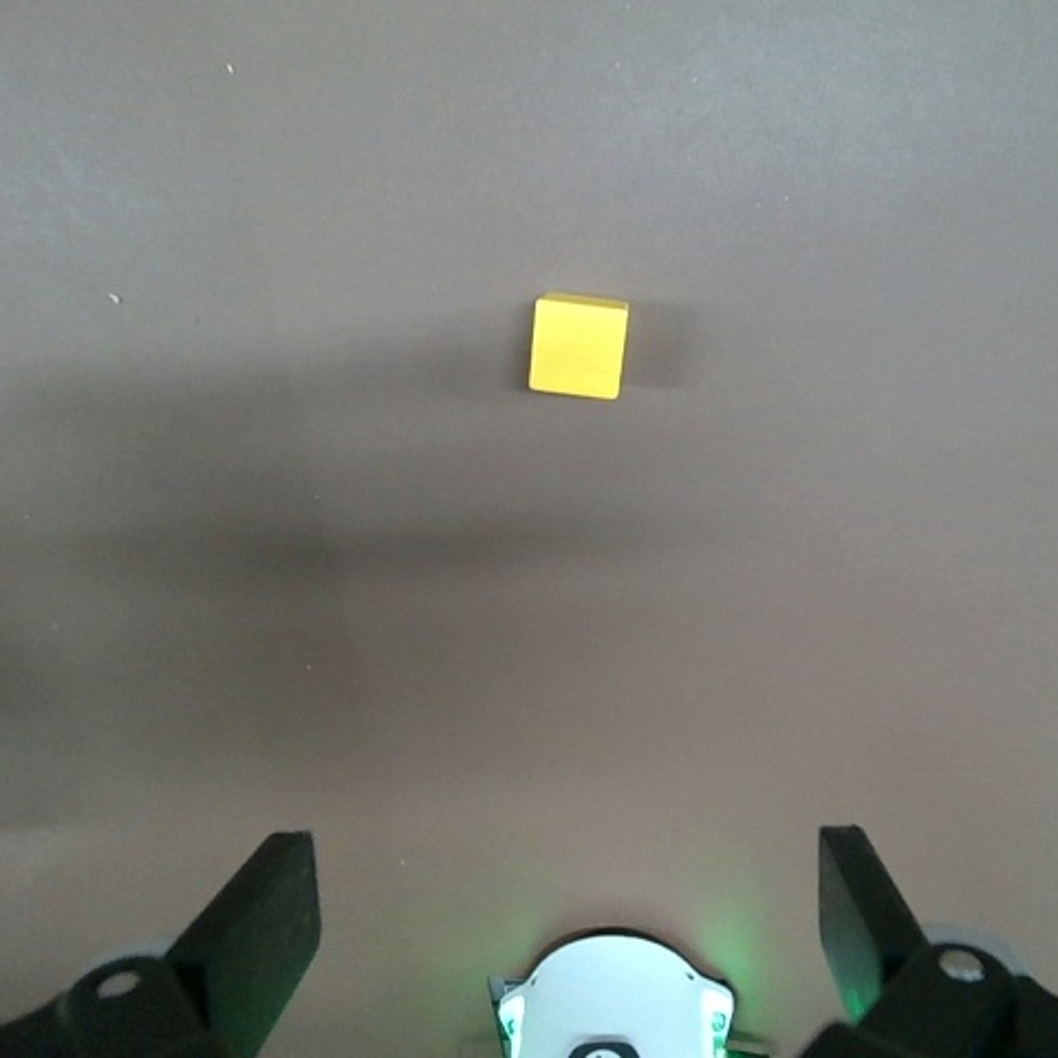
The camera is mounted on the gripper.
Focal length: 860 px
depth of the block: 18 in
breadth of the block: 2 in
